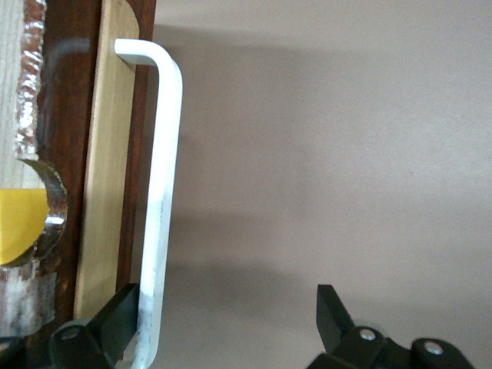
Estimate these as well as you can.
The gripper, to aim squarely at the handle bar at (161, 176), must move in the image up.
To line the gripper up with the handle bar at (161, 176), it needs to move 2.9 centimetres to the left.
